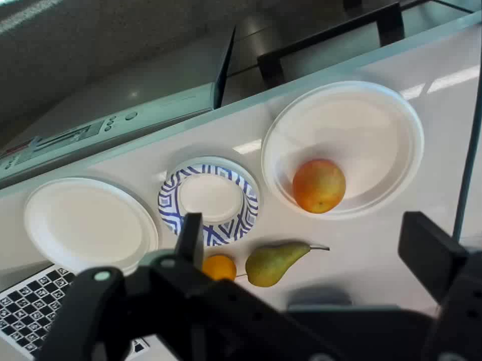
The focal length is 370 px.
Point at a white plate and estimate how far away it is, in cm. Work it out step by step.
Pixel: (362, 135)
Opposite edges: (261, 164), (424, 136)
Apparent size = √((424 − 261)² + (164 − 136)²) = 165 px
True size ≈ 22.2 cm
Distance from the camera = focal length × true size / apparent size = 370 × 22.2 / 165 = 49.8 cm
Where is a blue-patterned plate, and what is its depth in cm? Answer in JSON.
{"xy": [212, 197], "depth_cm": 58.7}
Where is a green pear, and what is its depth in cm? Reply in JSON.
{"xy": [274, 263], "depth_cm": 60.8}
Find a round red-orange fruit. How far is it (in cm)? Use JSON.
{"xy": [319, 186], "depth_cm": 50.1}
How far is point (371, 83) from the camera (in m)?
0.467
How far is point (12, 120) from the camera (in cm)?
142.9
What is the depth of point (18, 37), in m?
1.254
